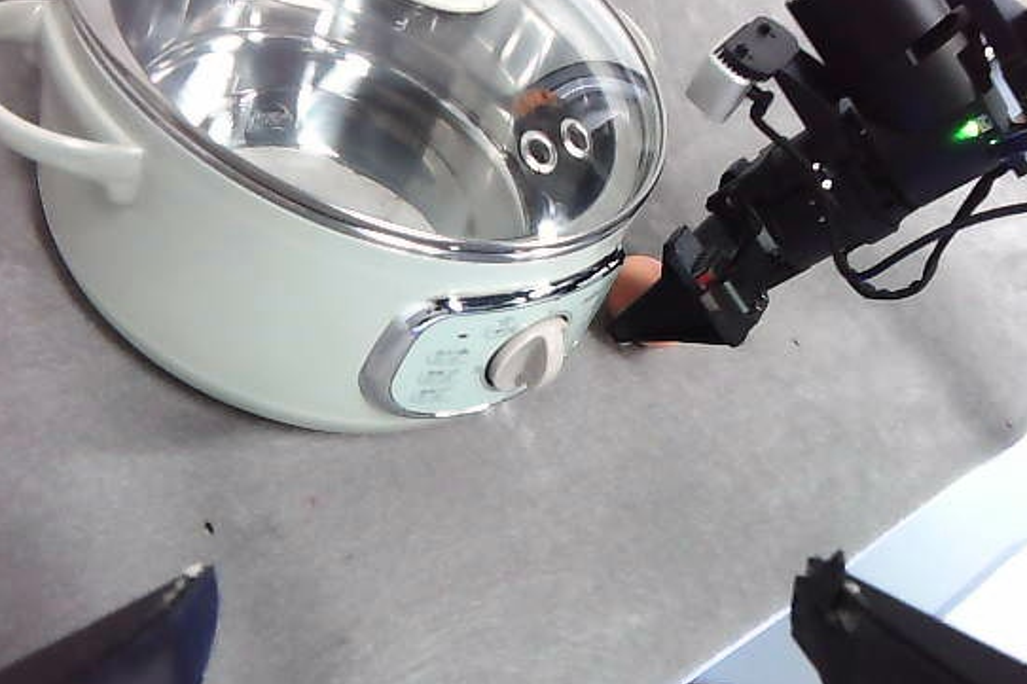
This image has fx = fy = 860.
(1) need width of the knob
Solution: 1.3 inches
(2) I'd like to know which is nearer the camera: the pot or the knob.
Solution: The knob
(3) Could you estimate how far the lid is from the camera?
Solution: 17.2 inches
